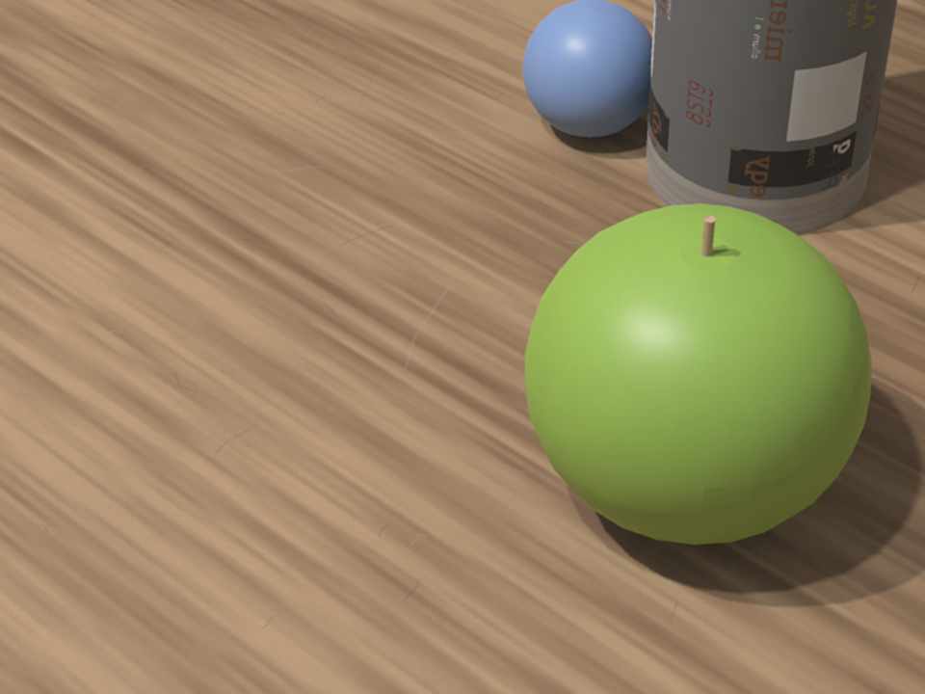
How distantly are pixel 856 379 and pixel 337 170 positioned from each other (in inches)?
8.16

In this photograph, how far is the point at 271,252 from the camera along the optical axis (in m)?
0.523

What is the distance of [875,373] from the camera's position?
1.571ft

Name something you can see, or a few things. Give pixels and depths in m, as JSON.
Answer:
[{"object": "ball", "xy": [589, 67], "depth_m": 0.528}]

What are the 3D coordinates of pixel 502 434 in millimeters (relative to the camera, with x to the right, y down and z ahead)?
(11, 23, 466)

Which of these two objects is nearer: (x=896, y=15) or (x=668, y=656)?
(x=668, y=656)

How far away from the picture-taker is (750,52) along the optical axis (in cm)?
47.7

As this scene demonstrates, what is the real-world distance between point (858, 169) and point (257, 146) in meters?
0.188

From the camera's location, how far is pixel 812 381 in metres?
0.391

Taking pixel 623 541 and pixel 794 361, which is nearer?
pixel 794 361

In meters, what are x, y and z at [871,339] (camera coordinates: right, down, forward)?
(0.114, -0.002, 0.488)

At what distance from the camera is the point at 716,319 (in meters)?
0.388

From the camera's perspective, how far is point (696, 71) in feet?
1.612

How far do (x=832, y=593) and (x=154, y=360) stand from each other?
0.644 feet

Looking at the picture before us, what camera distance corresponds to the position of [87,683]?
41.2cm

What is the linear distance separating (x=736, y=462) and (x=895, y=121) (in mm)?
211

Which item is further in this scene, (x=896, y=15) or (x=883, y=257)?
(x=896, y=15)

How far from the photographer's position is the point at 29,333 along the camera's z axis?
19.69 inches
